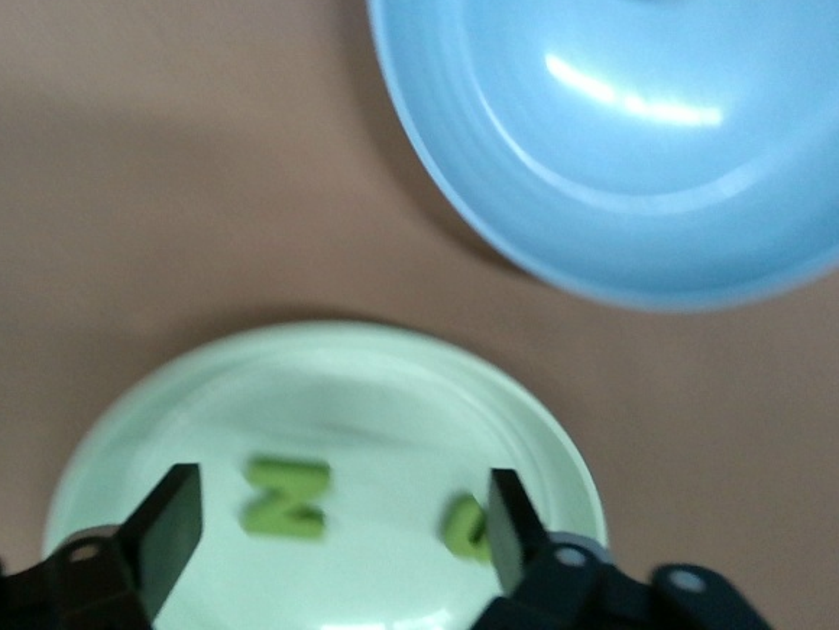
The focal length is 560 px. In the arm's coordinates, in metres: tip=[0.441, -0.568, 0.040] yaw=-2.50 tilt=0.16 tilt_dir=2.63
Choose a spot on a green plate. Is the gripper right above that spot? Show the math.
Green plate: pixel (378, 426)
Going straight down, the gripper lands at: (344, 436)
Error right in the picture ≈ 0.012 m
Error up in the picture ≈ 0.002 m
Picture right, in the arm's axes = (cos(yaw), sin(yaw)) = (cos(-2.50), sin(-2.50)) = (-0.801, -0.598)
Picture up, in the arm's axes = (-sin(yaw), cos(yaw)) = (0.598, -0.801)
Move = error right * picture right + error up * picture up = 0.012 * (-0.801, -0.598) + 0.002 * (0.598, -0.801) = (-0.008, -0.009) m
Goal = tip + move = (0.441, -0.568) + (-0.008, -0.009) = (0.433, -0.577) m
Distance to move = sqrt((-0.008)^2 + (-0.009)^2) = 0.012 m
Lined up (within 0.02 m)? 0.012 < 0.02, so yes
